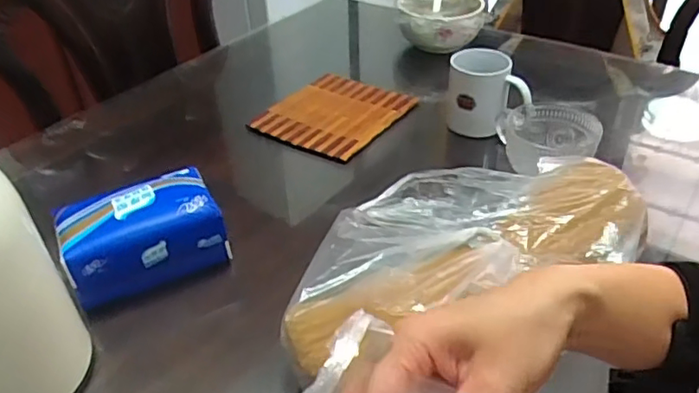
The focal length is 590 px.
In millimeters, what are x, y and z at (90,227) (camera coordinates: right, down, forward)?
(-258, 31, 582)

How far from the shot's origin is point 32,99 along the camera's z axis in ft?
3.39

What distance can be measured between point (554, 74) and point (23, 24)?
3.846 feet

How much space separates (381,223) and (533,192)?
153mm

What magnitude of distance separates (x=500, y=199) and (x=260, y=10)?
1.46 m

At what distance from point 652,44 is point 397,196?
2.867 feet

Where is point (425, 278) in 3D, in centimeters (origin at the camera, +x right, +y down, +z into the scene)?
(6.0, 6.5, 46.5)

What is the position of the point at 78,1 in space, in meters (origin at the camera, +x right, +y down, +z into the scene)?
(-0.500, -0.360, 1.079)

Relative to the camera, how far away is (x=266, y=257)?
2.05m

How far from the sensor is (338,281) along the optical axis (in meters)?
0.49

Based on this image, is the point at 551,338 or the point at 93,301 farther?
the point at 93,301

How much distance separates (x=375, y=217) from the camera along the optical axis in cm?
59.0

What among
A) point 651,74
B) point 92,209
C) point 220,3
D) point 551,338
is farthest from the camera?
point 220,3

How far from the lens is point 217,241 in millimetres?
626

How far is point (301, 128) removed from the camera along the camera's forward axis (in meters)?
0.87

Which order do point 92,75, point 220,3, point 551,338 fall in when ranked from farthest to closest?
point 220,3
point 92,75
point 551,338

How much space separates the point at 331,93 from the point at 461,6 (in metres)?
0.35

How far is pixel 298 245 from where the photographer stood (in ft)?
6.69

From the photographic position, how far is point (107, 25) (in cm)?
115.9

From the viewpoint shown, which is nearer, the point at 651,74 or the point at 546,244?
the point at 546,244

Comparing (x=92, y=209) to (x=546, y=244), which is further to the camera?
(x=92, y=209)

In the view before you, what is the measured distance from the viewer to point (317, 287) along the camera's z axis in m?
0.49

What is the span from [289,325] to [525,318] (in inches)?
9.16
